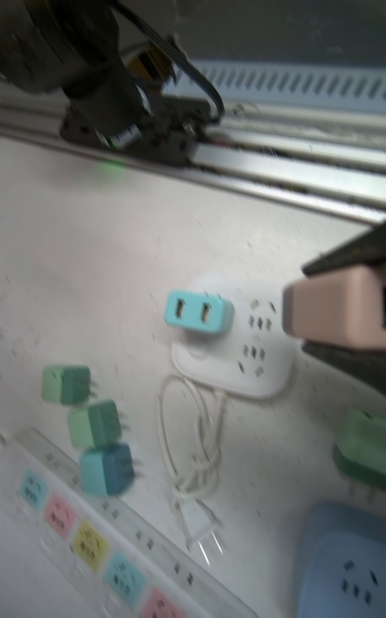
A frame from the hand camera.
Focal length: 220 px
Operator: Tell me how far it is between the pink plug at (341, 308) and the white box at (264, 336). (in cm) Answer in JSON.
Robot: {"result_cm": 11.6}
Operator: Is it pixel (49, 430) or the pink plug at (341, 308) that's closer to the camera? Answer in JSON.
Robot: {"result": "pink plug at (341, 308)"}
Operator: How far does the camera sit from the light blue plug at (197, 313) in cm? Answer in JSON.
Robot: {"result_cm": 15.2}
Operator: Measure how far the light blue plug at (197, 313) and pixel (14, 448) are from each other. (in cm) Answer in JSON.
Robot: {"result_cm": 27.8}
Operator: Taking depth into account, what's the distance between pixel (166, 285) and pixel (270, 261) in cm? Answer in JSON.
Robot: {"result_cm": 10.5}
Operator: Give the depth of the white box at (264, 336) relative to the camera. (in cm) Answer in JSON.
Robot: {"result_cm": 17.8}
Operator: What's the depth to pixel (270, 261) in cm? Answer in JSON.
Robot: {"result_cm": 21.1}
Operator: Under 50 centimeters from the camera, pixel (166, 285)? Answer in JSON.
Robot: {"result": true}
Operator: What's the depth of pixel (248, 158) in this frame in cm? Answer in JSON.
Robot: {"result_cm": 22.6}
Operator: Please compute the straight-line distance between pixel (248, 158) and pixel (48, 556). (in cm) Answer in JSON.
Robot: {"result_cm": 46.5}
